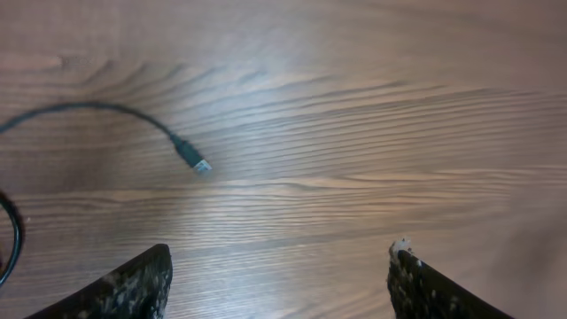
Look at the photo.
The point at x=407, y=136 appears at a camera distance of three hundred eighty millimetres.
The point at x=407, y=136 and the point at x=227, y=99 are two hundred thirty-nine millimetres apart.
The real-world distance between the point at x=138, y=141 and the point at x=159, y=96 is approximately forty-nine millimetres.
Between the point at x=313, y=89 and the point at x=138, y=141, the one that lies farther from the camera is the point at x=313, y=89.
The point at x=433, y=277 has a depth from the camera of seventy-two millimetres.
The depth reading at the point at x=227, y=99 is three hundred two millimetres.
